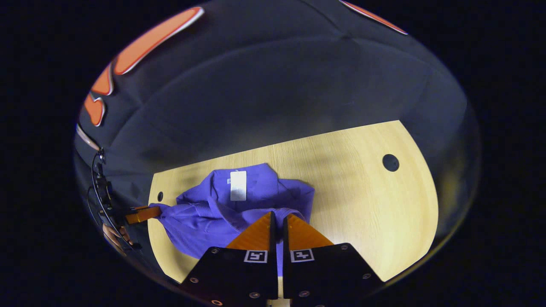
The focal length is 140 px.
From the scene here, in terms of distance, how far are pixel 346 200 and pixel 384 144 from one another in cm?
22.9

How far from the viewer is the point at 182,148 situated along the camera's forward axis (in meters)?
0.328

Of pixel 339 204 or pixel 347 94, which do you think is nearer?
pixel 347 94

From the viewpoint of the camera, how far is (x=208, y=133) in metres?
0.286

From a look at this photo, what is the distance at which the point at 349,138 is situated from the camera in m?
0.357

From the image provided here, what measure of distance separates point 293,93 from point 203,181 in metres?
0.390

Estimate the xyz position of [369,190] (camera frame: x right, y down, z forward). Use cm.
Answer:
(23.0, 9.2, 26.2)

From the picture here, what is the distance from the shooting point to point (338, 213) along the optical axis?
0.258m

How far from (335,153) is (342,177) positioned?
79mm

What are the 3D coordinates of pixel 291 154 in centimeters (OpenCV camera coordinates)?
(4.9, -0.8, 38.3)

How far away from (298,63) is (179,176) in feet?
1.888

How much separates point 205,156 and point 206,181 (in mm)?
96

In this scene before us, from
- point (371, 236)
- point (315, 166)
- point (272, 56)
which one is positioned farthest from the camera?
point (315, 166)

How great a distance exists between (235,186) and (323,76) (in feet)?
1.183

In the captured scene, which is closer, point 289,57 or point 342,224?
point 289,57

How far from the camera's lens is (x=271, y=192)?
0.326 meters

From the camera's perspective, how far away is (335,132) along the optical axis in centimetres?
38.1

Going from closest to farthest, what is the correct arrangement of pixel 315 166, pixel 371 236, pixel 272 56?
pixel 272 56 < pixel 371 236 < pixel 315 166

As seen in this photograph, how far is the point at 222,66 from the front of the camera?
133 mm

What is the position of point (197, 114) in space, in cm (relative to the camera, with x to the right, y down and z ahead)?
(-14.3, -9.0, 21.6)

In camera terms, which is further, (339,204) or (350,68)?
(339,204)

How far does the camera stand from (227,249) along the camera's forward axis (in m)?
0.066

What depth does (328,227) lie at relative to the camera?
0.808ft
